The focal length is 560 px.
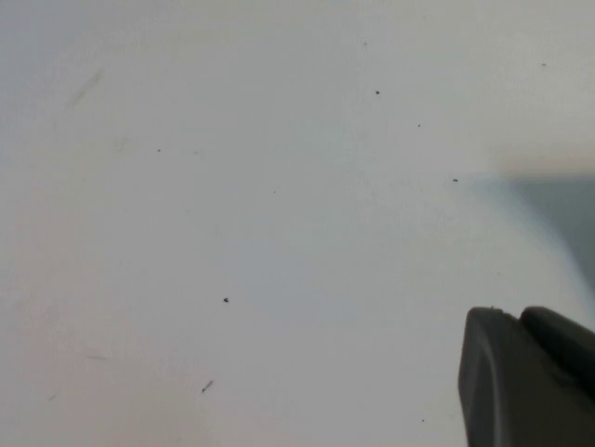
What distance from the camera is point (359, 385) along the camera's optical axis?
25.4cm

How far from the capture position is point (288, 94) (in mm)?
427

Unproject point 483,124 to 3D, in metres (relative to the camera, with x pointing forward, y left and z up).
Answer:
(0.379, -0.127, 0.072)

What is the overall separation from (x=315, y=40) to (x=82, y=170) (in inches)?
8.72

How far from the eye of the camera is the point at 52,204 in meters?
0.365

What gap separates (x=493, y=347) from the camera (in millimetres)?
87

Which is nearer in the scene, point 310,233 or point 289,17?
point 310,233

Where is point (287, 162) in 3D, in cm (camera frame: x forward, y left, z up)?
(37.1, 0.4, 4.5)

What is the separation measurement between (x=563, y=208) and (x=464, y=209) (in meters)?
0.054

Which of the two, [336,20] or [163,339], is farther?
[336,20]

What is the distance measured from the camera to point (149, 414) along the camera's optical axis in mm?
255

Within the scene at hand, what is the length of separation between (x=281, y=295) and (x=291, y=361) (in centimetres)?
4.0

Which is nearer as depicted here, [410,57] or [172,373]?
[172,373]

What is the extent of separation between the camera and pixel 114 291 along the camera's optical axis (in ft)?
1.009

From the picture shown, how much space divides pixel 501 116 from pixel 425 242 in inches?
5.13

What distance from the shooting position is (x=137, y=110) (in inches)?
16.95

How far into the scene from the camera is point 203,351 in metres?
0.274

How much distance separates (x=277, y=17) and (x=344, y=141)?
0.190 metres

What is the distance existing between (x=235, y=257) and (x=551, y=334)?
0.234 m

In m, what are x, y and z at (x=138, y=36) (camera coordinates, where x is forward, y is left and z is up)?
(0.509, 0.140, 0.175)

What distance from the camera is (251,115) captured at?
1.353ft
